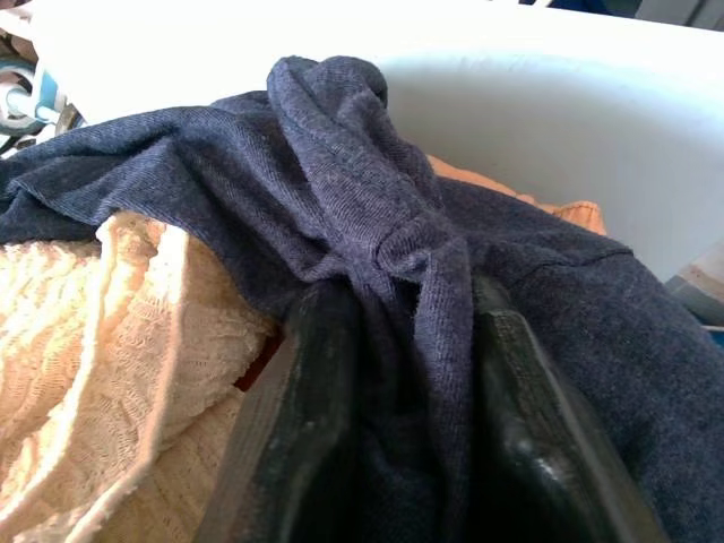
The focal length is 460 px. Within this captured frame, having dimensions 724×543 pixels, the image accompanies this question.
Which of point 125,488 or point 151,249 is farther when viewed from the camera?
point 151,249

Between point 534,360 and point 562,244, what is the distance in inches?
2.05

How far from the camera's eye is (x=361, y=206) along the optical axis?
0.264 feet

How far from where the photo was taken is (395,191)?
0.260ft

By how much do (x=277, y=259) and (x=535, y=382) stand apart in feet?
0.190

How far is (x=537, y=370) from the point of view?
6.2 centimetres

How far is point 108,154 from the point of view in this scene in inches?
4.69

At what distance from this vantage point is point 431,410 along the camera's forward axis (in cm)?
6.8

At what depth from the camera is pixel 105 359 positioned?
81 mm

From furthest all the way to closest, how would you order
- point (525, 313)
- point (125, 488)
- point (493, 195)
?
point (493, 195), point (525, 313), point (125, 488)

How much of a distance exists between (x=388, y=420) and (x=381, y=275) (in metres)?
0.023

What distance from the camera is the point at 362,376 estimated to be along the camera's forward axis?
76 mm

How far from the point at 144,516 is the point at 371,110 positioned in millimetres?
87

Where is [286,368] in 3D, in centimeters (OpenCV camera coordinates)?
(-1.0, 1.5, 6.4)

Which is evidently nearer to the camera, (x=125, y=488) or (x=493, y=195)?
(x=125, y=488)

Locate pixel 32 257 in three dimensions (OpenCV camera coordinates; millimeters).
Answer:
(-76, -1, 106)

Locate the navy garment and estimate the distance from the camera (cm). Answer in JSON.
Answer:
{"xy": [341, 182], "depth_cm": 8.4}

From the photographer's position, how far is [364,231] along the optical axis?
0.258 feet
